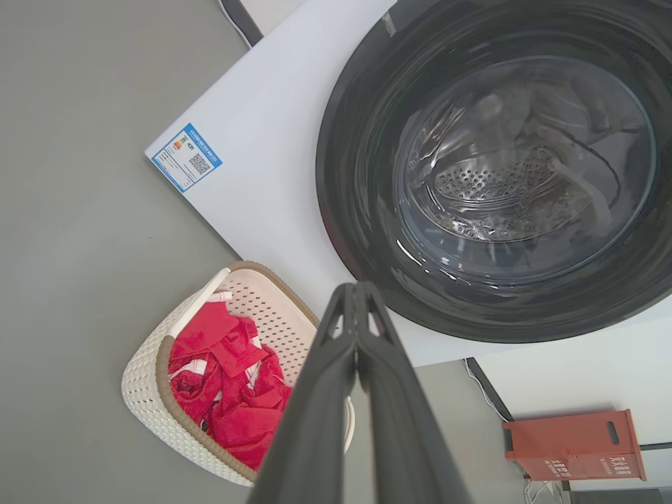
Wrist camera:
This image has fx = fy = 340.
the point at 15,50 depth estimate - 53.2 centimeters
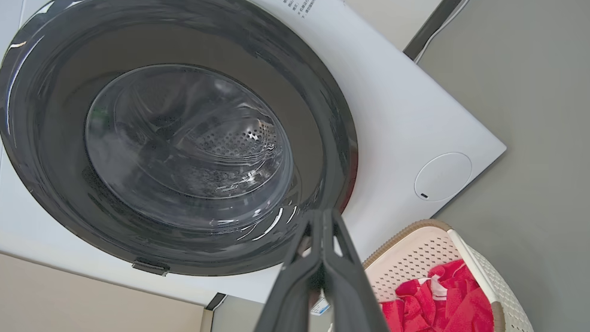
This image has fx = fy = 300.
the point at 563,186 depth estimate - 44.5 centimeters
